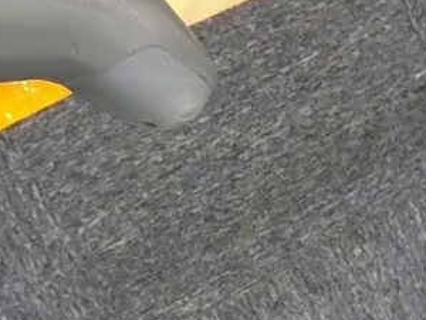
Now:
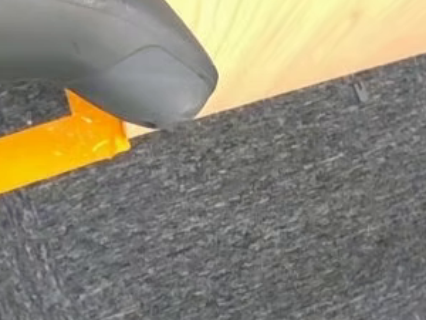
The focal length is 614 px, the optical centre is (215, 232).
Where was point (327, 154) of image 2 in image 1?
[302, 54]
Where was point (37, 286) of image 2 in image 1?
[35, 226]
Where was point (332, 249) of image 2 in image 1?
[320, 149]
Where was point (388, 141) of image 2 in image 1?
[360, 33]
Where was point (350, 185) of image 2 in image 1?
[328, 83]
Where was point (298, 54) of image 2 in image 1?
out of view
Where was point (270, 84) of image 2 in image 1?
out of view
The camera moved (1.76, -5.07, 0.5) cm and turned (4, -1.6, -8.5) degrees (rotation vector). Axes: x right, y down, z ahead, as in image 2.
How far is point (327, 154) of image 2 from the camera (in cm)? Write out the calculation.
Same point in image 1: (302, 54)
Lens distortion: small
Without the rotation = (302, 54) rotated by (-4, 1.6, 8.5) degrees = (340, 115)
Parallax in y = 115 - 154 = -39 px
Pixels from centre = 115 - 232 = -117 px
Depth = (focal length * move down - pixels from centre * move ahead) / parallax = (614 * (-5.07) - (-117) * 0.5) / (-39) = (-3112.98 - (-58.5)) / (-39) = -3054.48 / (-39) = 78.3 cm
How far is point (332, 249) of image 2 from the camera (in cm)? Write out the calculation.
Same point in image 1: (320, 149)
Lens distortion: small
Without the rotation = (320, 149) rotated by (-4, 1.6, 8.5) degrees = (345, 209)
Parallax in y = 209 - 249 = -40 px
Pixels from centre = 209 - 232 = -23 px
Depth = (focal length * move down - pixels from centre * move ahead) / parallax = (614 * (-5.07) - (-23) * 0.5) / (-40) = (-3112.98 - (-11.5)) / (-40) = -3101.48 / (-40) = 77.5 cm
